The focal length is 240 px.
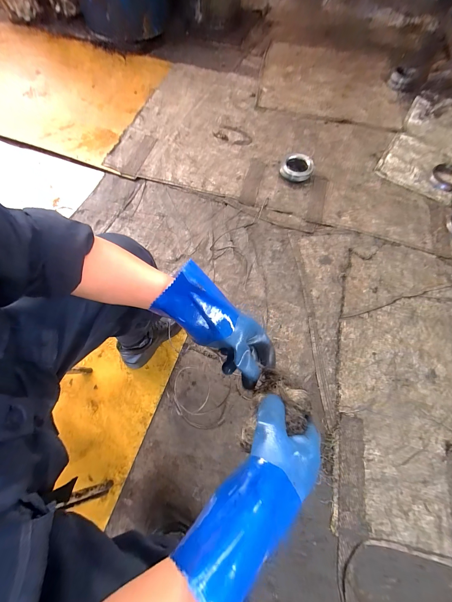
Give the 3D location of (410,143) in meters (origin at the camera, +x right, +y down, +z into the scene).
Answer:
(0.966, -0.822, 1.245)

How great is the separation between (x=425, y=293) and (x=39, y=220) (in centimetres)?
118.1

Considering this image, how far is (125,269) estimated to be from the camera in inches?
13.13

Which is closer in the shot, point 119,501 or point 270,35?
point 119,501

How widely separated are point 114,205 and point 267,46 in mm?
1623

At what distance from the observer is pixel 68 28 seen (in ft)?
5.600

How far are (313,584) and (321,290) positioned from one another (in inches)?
32.68

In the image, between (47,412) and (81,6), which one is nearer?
(47,412)

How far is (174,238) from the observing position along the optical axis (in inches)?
38.45

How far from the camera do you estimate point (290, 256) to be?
3.142 ft

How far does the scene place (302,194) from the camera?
3.586 feet

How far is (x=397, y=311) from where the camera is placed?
884 mm

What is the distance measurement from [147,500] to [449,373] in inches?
40.34

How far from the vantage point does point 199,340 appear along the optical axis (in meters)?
0.372

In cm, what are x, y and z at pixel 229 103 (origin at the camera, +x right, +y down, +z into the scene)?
(2.2, -116.2, 141.1)

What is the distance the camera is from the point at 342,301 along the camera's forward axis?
0.889 metres

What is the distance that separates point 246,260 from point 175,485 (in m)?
0.769

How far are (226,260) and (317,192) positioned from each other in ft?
1.835

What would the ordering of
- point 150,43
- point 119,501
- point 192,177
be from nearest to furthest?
point 119,501
point 192,177
point 150,43

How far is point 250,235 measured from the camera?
985mm

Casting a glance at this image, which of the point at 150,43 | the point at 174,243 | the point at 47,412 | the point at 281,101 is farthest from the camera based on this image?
the point at 150,43

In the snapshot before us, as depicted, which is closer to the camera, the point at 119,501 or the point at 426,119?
the point at 119,501

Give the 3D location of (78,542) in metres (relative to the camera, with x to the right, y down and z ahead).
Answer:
(-0.186, 0.305, 0.300)
